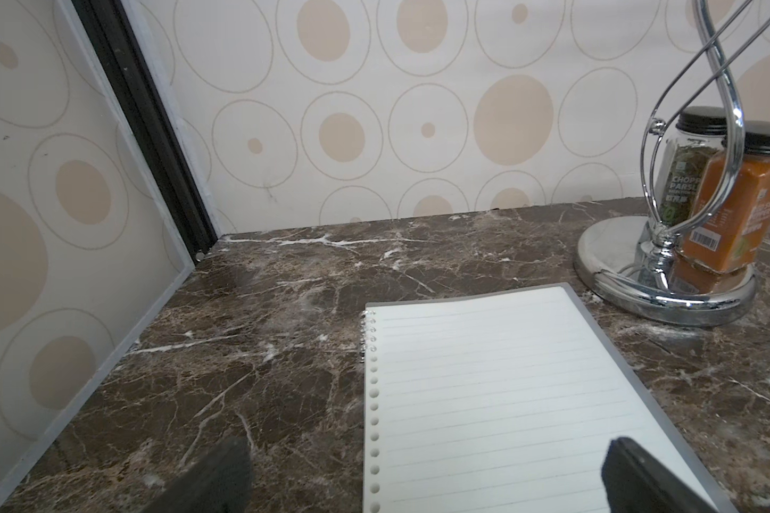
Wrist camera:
Operator: If this photo were rotated 180 degrees, which would then sit nearer the top edge, the orange spice jar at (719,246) or the page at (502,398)?
A. the orange spice jar
B. the page
Robot: B
Operator: Between the orange spice jar and the page, which has the smaller pixel column number, counting from the image's left edge: the orange spice jar or the page?
A. the page
B. the orange spice jar
Robot: A
Operator: Which direction, right or left in the image, do you nudge the page to move it farther from the orange spice jar?
A. left
B. right
Robot: A
